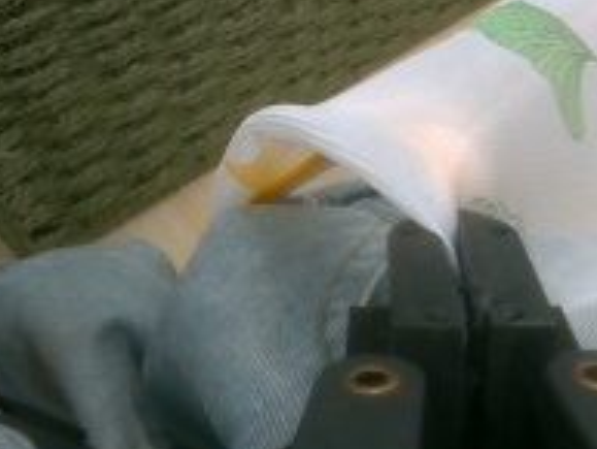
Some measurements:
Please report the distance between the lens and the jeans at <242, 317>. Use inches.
5.5 in
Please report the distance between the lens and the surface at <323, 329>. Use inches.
5.0 in
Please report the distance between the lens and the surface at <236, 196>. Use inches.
6.9 in
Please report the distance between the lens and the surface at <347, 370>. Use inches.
2.8 in
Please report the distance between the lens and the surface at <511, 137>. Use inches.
7.1 in
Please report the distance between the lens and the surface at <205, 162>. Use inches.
12.6 in
